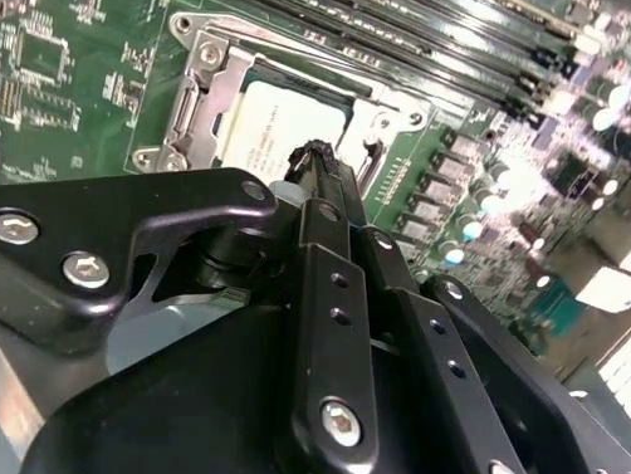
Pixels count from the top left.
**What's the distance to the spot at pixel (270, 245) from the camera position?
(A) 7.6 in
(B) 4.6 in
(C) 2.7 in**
(B)

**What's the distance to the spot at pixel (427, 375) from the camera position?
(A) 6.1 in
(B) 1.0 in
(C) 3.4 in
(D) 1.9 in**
(C)

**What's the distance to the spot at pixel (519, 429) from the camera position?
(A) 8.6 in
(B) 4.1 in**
(B)

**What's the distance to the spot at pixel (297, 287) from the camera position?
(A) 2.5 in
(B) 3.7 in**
(B)

